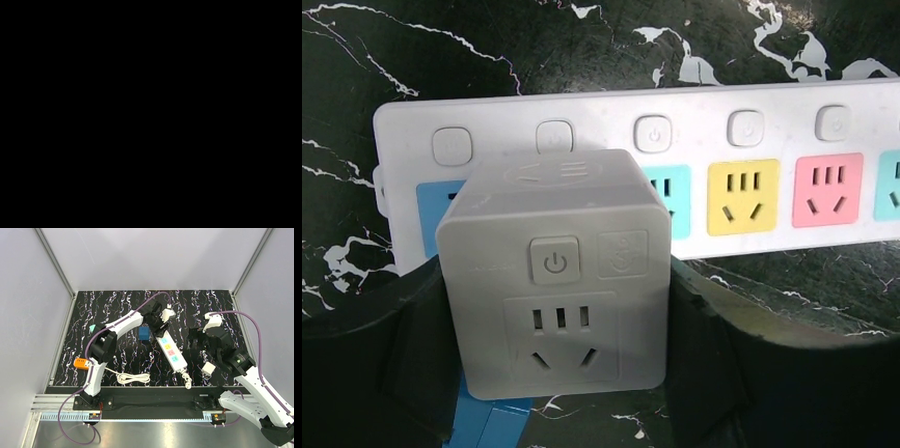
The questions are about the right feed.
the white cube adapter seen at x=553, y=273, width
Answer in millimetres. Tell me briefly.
The white cube adapter seen at x=553, y=273 is roughly 57 millimetres across.
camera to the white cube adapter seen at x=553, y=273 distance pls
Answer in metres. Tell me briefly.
The camera sees the white cube adapter seen at x=553, y=273 at a depth of 0.102 metres.
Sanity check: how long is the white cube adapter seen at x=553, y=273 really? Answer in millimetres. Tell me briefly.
At its longest, the white cube adapter seen at x=553, y=273 measures roughly 81 millimetres.
